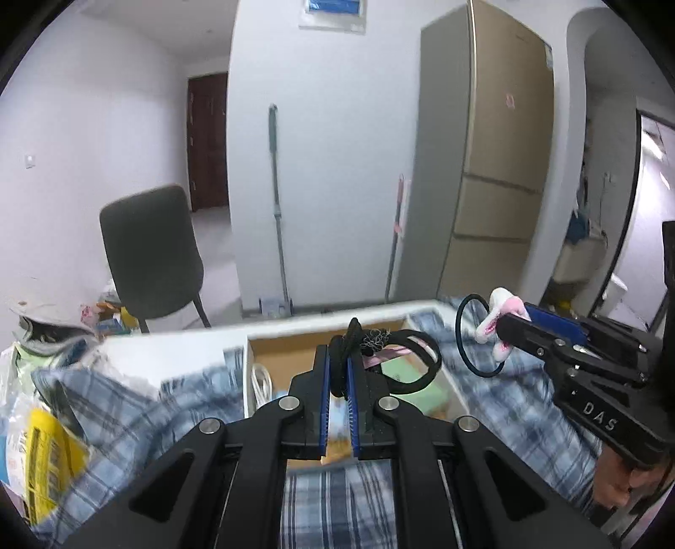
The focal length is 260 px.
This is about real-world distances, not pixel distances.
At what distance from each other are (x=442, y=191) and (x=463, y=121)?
1.093 feet

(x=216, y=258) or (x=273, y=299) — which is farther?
(x=216, y=258)

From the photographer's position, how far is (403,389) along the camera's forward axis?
0.447 ft

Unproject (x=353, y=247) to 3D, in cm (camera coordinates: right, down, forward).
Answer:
(9.0, -21.0, 144.6)

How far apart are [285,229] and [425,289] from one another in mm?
781

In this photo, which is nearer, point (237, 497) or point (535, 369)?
point (237, 497)

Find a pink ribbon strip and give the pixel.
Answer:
[382,359]

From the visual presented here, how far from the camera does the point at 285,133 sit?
106.6 cm

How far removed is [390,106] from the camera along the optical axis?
1.057 meters

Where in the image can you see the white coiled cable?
(262, 380)

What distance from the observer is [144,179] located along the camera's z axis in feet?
6.577

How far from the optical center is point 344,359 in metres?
0.113

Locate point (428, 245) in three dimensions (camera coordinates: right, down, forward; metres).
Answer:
(0.438, -0.192, 1.184)

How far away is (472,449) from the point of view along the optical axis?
5.4 cm

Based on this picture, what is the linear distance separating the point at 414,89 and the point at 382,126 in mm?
294

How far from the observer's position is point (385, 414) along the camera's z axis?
0.241ft

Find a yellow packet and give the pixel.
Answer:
[50,452]

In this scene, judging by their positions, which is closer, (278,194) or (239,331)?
(239,331)

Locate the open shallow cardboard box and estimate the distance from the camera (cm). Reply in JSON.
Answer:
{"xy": [291, 344], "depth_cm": 35.5}

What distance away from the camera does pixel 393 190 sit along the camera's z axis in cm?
130.7

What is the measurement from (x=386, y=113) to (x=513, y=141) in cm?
63.8
